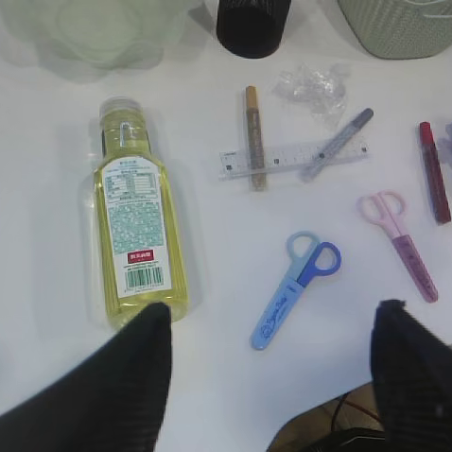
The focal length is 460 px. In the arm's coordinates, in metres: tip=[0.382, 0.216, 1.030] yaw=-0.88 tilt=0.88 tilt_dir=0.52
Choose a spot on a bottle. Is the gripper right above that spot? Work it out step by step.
Bottle: at (143, 264)
Going straight down, the gripper lands at: (193, 419)
Gap right in the picture ≈ -0.049 m
Gap up in the picture ≈ 0.098 m
Picture right, in the arm's axes = (cos(yaw), sin(yaw)) = (cos(-0.88), sin(-0.88)) = (0.637, -0.771)
Picture up, in the arm's axes = (-sin(yaw), cos(yaw)) = (0.771, 0.637)
Move = gap right · picture right + gap up · picture up = -0.049 · (0.637, -0.771) + 0.098 · (0.771, 0.637) = (0.044, 0.100) m
Target = tip + move = (0.382, 0.216) + (0.044, 0.100) = (0.426, 0.316) m
Distance to move = √(0.044² + 0.100²) = 0.109 m
Lined up (within 0.02 m)? 0.109 ≥ 0.02, so no
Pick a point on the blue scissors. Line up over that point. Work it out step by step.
Blue scissors: at (304, 269)
Going straight down, the gripper lands at: (193, 419)
Gap right in the picture ≈ 0.090 m
Gap up in the picture ≈ 0.126 m
Picture right, in the arm's axes = (cos(yaw), sin(yaw)) = (cos(-0.88), sin(-0.88)) = (0.637, -0.771)
Picture up, in the arm's axes = (-sin(yaw), cos(yaw)) = (0.771, 0.637)
Move = gap right · picture right + gap up · picture up = 0.090 · (0.637, -0.771) + 0.126 · (0.771, 0.637) = (0.154, 0.011) m
Target = tip + move = (0.382, 0.216) + (0.154, 0.011) = (0.536, 0.227) m
Distance to move = √(0.154² + 0.011²) = 0.154 m
Lined up already (within 0.02 m)? 0.154 ≥ 0.02, so no
